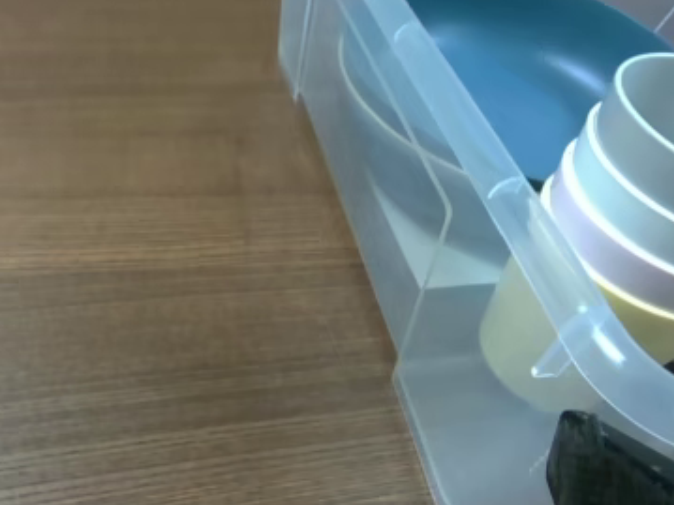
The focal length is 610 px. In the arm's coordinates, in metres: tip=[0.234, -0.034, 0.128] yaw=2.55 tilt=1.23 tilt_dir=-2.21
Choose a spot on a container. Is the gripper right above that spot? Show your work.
Container: at (412, 243)
Going straight down, the gripper lands: below the picture
Offset right in the picture ≈ 0.073 m
Offset up in the picture ≈ 0.124 m
Picture right, in the arm's axes = (cos(yaw), sin(yaw)) = (cos(2.55), sin(2.55)) = (-0.830, 0.558)
Picture up, in the arm's axes = (-sin(yaw), cos(yaw)) = (-0.558, -0.830)
Move = offset right * picture right + offset up * picture up = 0.073 * (-0.830, 0.558) + 0.124 * (-0.558, -0.830) = (-0.130, -0.062) m
Target = tip + move = (0.234, -0.034) + (-0.130, -0.062) = (0.104, -0.096) m
Length of the move = sqrt((-0.130)^2 + (-0.062)^2) = 0.144 m
Lined up (within 0.02 m)? 0.144 >= 0.02, so no
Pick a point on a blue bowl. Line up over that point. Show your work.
Blue bowl: at (522, 45)
Going straight down, the gripper lands: below the picture
Offset right in the picture ≈ 0.185 m
Offset up in the picture ≈ 0.318 m
Picture right, in the arm's axes = (cos(yaw), sin(yaw)) = (cos(2.55), sin(2.55)) = (-0.830, 0.558)
Picture up, in the arm's axes = (-sin(yaw), cos(yaw)) = (-0.558, -0.830)
Move = offset right * picture right + offset up * picture up = 0.185 * (-0.830, 0.558) + 0.318 * (-0.558, -0.830) = (-0.331, -0.161) m
Target = tip + move = (0.234, -0.034) + (-0.331, -0.161) = (-0.097, -0.195) m
Length of the move = sqrt((-0.331)^2 + (-0.161)^2) = 0.368 m
Lined up to begin with (within 0.02 m)? 0.368 >= 0.02, so no
